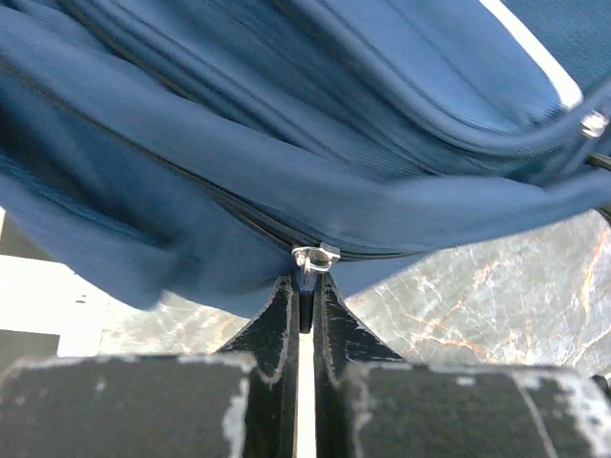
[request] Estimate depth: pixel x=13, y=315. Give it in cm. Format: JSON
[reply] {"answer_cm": 21.3}
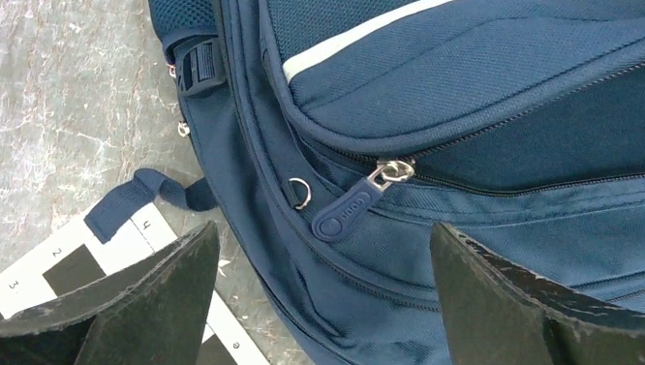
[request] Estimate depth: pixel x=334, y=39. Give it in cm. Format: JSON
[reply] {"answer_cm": 15.9}
